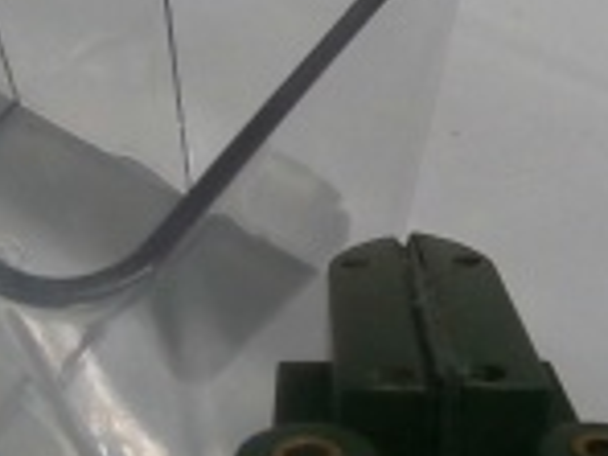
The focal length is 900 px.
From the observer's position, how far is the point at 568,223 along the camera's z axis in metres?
0.167

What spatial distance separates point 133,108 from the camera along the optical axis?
18.6 cm

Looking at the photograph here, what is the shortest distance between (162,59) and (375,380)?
0.429 feet

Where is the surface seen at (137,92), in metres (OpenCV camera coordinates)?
(-0.035, -0.028, 0.188)

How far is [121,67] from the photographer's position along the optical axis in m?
0.192

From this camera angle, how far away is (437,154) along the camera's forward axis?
176 millimetres

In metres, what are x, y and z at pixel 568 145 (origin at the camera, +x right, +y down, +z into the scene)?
(0.053, -0.016, 0.178)

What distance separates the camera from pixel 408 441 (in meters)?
0.077

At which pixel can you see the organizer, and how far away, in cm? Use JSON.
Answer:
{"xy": [71, 182], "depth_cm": 17.5}

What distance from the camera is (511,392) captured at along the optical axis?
76mm

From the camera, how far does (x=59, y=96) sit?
187 mm

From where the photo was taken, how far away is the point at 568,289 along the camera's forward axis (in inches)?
6.26
